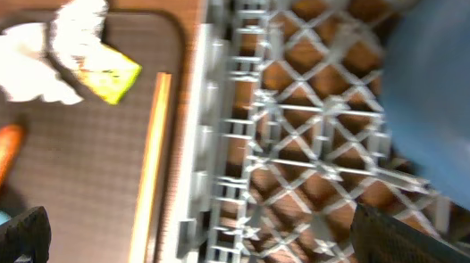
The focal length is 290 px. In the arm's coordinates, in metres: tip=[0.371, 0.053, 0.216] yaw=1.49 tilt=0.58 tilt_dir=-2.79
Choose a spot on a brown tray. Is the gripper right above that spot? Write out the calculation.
Brown tray: at (74, 176)
Spot straight below the gripper: (259, 175)
Gap right in the image ≈ -0.232 m
Gap up in the image ≈ -0.009 m
Image right, in the arm's axes = (cos(yaw), sin(yaw)) = (cos(1.49), sin(1.49)) = (0.081, 0.997)
Image up, in the arm's axes = (-sin(yaw), cos(yaw)) = (-0.997, 0.081)
Move = gap right × image right + gap up × image up = -0.232 × (0.081, 0.997) + (-0.009) × (-0.997, 0.081) = (-0.010, -0.232) m
Target = tip + move = (0.371, 0.053) + (-0.010, -0.232) = (0.361, -0.179) m
Distance to move = √((-0.010)² + (-0.232)²) = 0.232 m
Lined up (within 0.02 m)? 0.232 ≥ 0.02, so no
